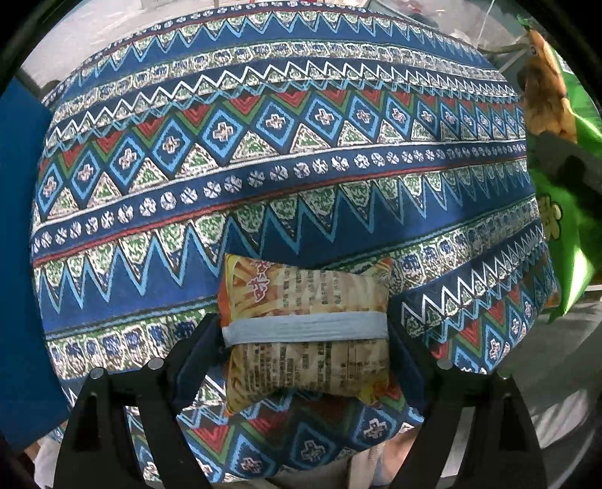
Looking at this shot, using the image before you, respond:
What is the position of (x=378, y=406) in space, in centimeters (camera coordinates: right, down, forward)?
(4.4, 8.6, 10.3)

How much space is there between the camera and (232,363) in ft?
0.290

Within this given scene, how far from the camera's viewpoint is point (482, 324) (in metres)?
0.124

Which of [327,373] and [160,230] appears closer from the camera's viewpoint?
[327,373]

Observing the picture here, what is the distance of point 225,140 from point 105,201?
9.0 cm

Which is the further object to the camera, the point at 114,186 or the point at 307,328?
the point at 114,186

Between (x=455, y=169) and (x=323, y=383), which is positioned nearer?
(x=323, y=383)

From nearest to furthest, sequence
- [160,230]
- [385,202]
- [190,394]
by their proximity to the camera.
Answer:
[190,394] → [160,230] → [385,202]

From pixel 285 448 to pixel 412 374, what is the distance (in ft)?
0.273

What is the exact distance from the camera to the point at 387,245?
139 mm

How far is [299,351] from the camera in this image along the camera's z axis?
81mm

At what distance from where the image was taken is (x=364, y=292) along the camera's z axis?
0.293 feet

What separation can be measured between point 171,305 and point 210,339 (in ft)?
0.124

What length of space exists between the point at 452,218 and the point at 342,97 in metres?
0.129

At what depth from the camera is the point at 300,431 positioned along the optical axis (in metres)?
0.098

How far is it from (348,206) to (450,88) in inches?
8.65

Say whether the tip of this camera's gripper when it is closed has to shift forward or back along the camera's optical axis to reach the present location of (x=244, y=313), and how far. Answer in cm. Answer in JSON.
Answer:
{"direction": "back", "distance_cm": 4.1}

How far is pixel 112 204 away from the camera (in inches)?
4.26

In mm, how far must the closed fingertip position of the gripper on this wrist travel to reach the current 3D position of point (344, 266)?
38

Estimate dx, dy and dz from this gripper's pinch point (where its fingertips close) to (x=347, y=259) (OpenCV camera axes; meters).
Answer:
(0.028, -0.031, 0.003)

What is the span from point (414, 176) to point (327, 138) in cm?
7.1

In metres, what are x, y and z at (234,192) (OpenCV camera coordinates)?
(-0.038, -0.036, 0.129)

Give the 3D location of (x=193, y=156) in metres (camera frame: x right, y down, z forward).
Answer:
(-0.067, -0.061, 0.126)

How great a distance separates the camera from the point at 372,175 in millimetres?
147

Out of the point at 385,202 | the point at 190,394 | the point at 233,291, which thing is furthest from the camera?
the point at 385,202

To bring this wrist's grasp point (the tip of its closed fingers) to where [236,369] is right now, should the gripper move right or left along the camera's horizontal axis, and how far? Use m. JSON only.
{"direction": "left", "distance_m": 0.026}

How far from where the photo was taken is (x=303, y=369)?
0.266ft
